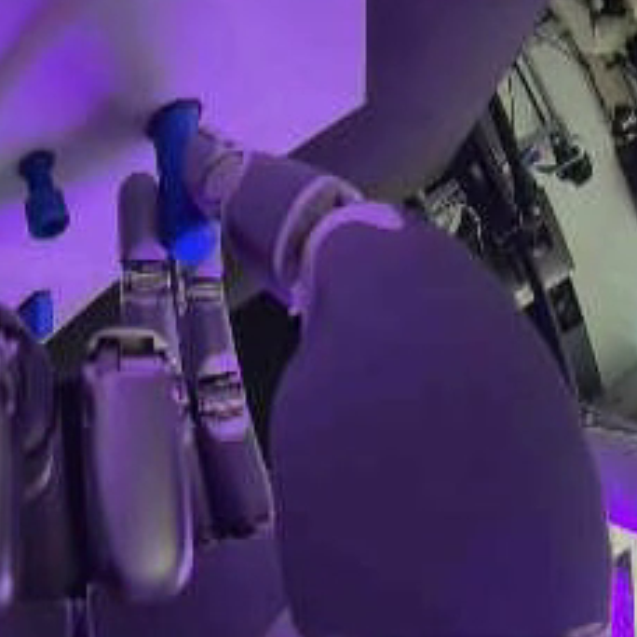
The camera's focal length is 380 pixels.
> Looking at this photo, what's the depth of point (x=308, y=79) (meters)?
0.163
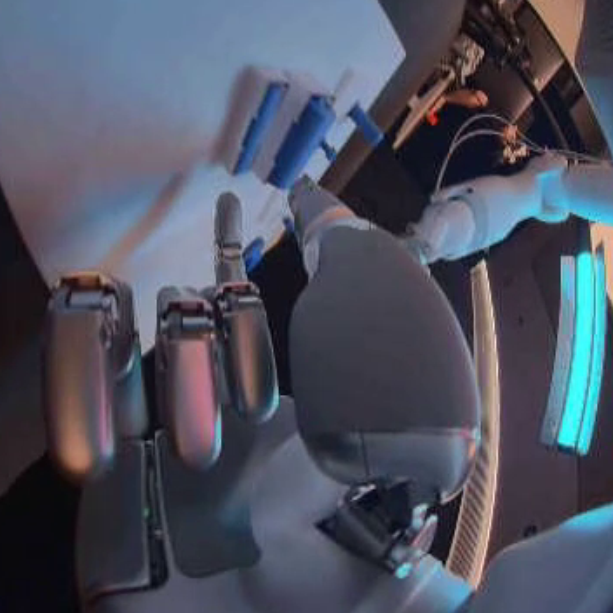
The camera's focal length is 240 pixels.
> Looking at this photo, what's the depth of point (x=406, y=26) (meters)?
0.174
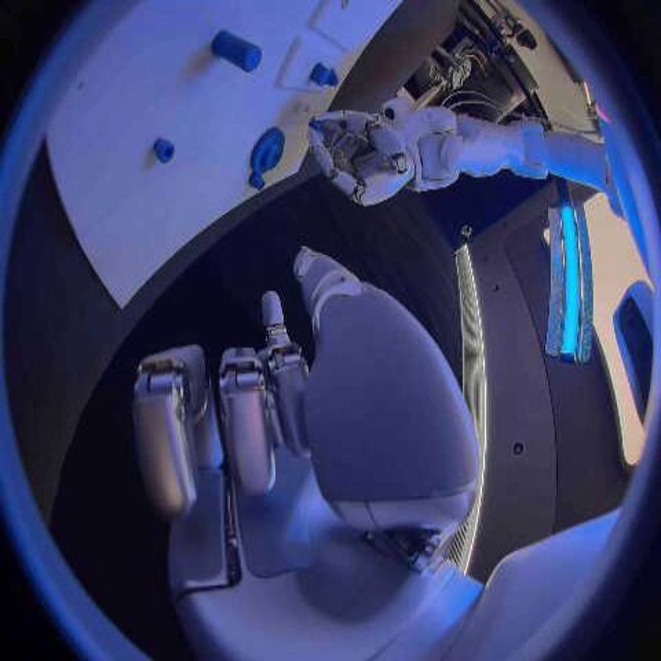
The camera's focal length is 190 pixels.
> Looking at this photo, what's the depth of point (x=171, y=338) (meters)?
0.225
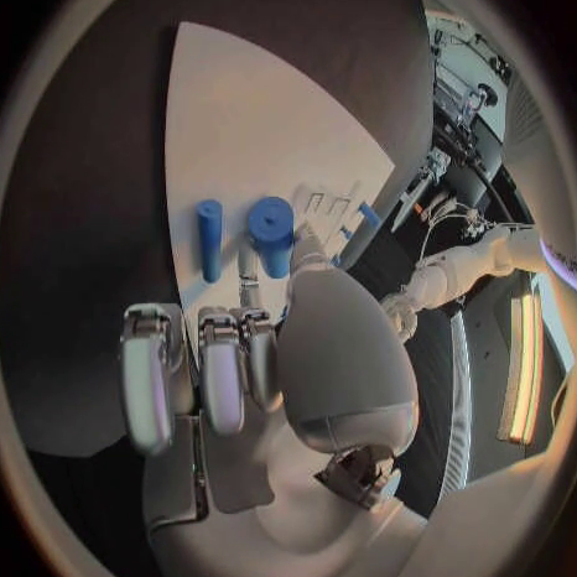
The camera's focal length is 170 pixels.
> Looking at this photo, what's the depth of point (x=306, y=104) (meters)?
0.086
